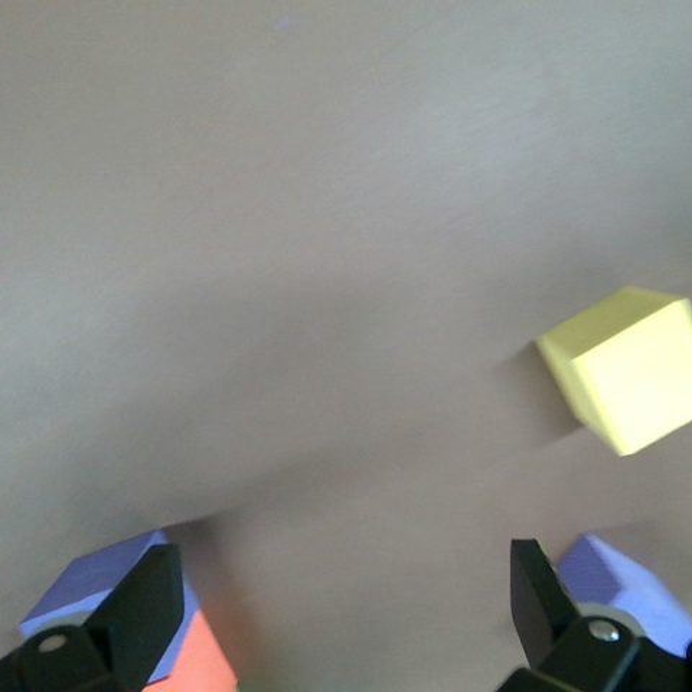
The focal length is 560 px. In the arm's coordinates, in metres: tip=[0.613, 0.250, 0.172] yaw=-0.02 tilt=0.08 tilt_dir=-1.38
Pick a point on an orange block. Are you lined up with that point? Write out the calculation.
Orange block: pixel (202, 669)
Where the gripper would land: (357, 391)
Error right in the picture: about -0.099 m
Error up in the picture: about -0.171 m
Picture right, in the arm's axes = (cos(yaw), sin(yaw)) = (cos(-0.02), sin(-0.02)) = (1.000, -0.020)
Picture up, in the arm's axes = (-sin(yaw), cos(yaw)) = (0.020, 1.000)
Move = error right * picture right + error up * picture up = -0.099 * (1.000, -0.020) + (-0.171) * (0.020, 1.000) = (-0.102, -0.169) m
Goal = tip + move = (0.613, 0.250) + (-0.102, -0.169) = (0.511, 0.081) m
Length of the move = sqrt((-0.102)^2 + (-0.169)^2) = 0.197 m
Lined up (within 0.02 m)? 0.197 >= 0.02, so no
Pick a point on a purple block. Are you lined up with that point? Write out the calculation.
Purple block: pixel (597, 573)
Where the gripper would land: (357, 391)
Error right in the picture: about 0.141 m
Error up in the picture: about -0.107 m
Picture right, in the arm's axes = (cos(yaw), sin(yaw)) = (cos(-0.02), sin(-0.02)) = (1.000, -0.020)
Picture up, in the arm's axes = (-sin(yaw), cos(yaw)) = (0.020, 1.000)
Move = error right * picture right + error up * picture up = 0.141 * (1.000, -0.020) + (-0.107) * (0.020, 1.000) = (0.139, -0.110) m
Goal = tip + move = (0.613, 0.250) + (0.139, -0.110) = (0.752, 0.140) m
Length of the move = sqrt(0.139^2 + (-0.110)^2) = 0.177 m
Lined up (within 0.02 m)? 0.177 >= 0.02, so no
